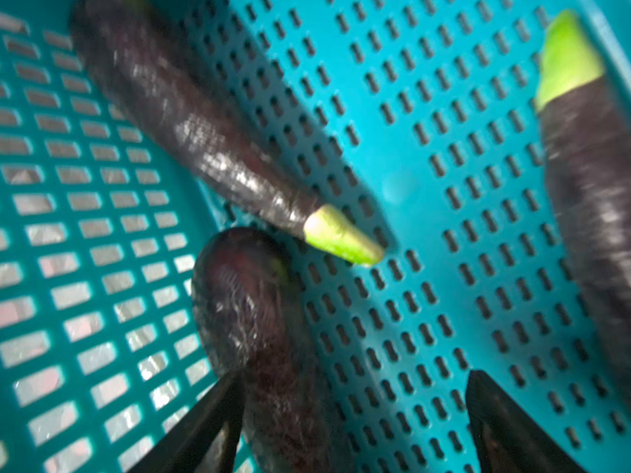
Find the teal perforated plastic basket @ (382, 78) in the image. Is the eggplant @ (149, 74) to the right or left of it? left
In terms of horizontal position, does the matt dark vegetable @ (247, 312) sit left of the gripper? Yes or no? Yes.
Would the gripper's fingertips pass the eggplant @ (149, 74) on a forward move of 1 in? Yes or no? No.
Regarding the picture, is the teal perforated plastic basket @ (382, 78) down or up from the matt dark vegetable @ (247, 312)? up
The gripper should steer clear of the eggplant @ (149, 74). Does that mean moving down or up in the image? down
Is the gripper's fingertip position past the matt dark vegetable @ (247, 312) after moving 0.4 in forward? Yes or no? No.
